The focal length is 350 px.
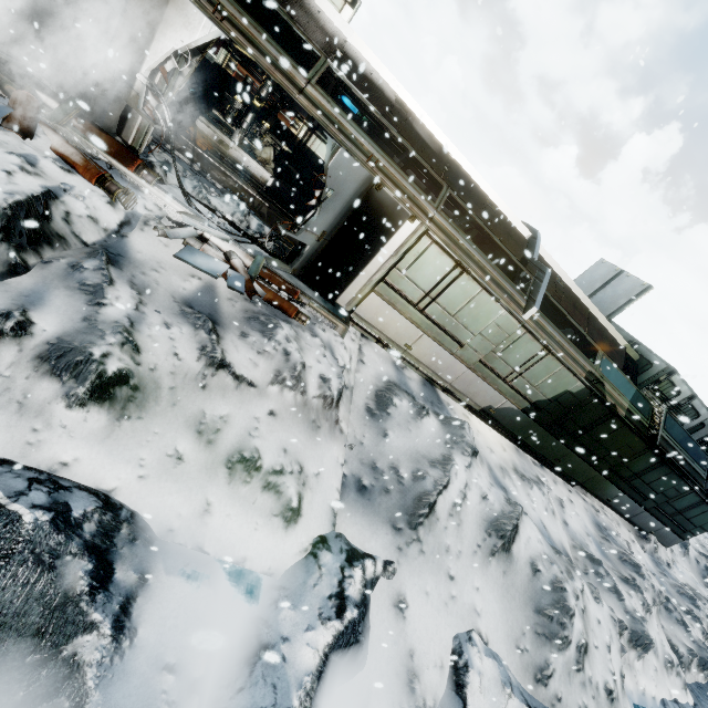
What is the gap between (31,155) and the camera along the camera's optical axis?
16.5ft

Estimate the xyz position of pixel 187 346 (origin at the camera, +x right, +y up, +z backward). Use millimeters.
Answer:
(-2258, 98, -4801)

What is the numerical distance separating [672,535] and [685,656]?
5.83 meters

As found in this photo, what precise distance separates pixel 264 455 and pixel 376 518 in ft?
7.69

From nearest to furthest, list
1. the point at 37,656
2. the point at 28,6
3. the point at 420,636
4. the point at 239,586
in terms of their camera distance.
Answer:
the point at 37,656 → the point at 239,586 → the point at 420,636 → the point at 28,6

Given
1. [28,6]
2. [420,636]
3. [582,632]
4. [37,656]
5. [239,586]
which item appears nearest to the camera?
[37,656]

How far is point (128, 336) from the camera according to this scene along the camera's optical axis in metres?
4.10

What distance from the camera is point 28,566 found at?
2.77 meters

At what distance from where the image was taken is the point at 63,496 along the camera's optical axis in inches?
127

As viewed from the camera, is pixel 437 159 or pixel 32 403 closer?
pixel 32 403

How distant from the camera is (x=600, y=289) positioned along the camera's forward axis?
16781 millimetres

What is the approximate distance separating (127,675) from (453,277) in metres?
8.21

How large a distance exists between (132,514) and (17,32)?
797 centimetres

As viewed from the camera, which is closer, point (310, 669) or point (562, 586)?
point (310, 669)

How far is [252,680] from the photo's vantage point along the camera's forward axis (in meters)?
3.56

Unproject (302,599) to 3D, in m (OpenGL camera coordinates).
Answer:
(-0.64, -3.05, -4.41)

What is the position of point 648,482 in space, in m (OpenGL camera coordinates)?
(10.74, -4.69, -12.89)

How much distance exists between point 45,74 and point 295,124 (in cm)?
907

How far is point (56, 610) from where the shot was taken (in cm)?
288

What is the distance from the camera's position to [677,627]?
1121 cm

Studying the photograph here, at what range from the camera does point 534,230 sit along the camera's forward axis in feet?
35.9

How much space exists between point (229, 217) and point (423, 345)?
5583 mm
